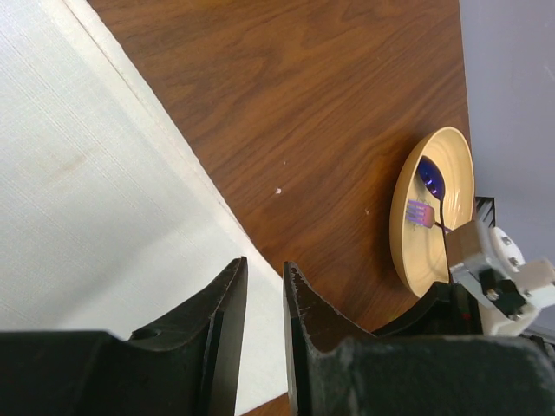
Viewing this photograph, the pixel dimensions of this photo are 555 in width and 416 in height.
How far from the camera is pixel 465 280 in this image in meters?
0.19

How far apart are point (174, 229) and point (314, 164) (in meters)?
0.12

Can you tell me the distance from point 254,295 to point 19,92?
0.17m

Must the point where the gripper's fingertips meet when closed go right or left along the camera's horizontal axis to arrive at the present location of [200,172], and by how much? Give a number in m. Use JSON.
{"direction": "left", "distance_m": 0.040}

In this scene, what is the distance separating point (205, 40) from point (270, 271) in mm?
156

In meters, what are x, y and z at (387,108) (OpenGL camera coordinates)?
(0.102, 0.100, -0.330)

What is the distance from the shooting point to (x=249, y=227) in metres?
0.23

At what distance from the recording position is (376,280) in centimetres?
35.9

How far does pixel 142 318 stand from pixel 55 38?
0.461ft

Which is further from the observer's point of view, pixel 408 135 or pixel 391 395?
pixel 408 135

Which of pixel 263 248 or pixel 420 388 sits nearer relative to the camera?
pixel 420 388

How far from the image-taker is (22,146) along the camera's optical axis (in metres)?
0.14

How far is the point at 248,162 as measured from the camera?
0.731 ft

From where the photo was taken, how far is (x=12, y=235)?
0.14 meters

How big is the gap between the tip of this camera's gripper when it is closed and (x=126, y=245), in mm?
78

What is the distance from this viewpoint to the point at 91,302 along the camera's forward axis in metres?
0.17

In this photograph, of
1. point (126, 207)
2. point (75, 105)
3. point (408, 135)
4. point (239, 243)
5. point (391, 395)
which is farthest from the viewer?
point (408, 135)

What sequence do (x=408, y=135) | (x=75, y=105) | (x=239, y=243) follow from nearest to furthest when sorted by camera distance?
1. (x=75, y=105)
2. (x=239, y=243)
3. (x=408, y=135)

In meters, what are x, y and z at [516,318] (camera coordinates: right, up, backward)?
(0.129, -0.060, -0.185)

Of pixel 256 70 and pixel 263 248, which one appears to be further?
pixel 263 248

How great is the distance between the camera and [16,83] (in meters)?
0.14

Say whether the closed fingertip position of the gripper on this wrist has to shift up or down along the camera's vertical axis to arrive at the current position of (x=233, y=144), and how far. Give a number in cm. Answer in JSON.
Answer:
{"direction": "up", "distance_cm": 6.6}

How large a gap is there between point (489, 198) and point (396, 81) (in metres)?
0.38

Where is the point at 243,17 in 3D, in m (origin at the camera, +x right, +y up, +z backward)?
(-0.024, 0.118, -0.205)

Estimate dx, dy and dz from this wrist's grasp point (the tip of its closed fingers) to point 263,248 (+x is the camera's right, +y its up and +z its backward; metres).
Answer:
(-0.006, -0.002, -0.093)

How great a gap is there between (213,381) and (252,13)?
0.21 meters

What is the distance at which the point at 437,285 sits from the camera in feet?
0.81
